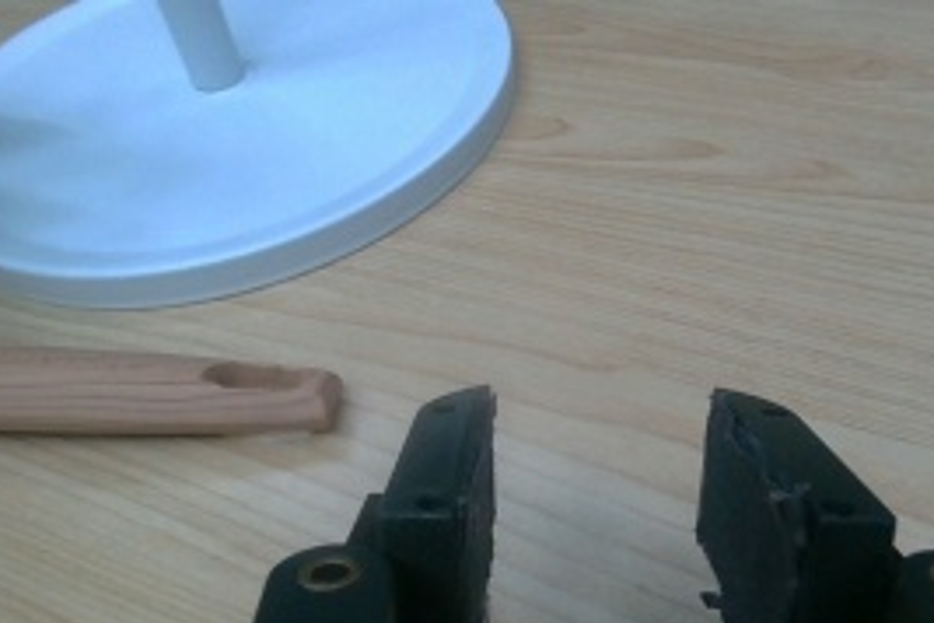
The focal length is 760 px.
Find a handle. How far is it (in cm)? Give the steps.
Location: (71, 390)
Endpoints: (61, 431), (64, 347)
Apparent size = √((64 − 61)² + (431 − 347)²) = 84 px
Real size ≈ 2.0 cm
Depth = focal length × real size ÷ apparent size = 760 × 2.0 ÷ 84 = 18.1 cm
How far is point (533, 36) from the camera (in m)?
0.288
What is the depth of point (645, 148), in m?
0.240
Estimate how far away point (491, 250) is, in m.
0.218
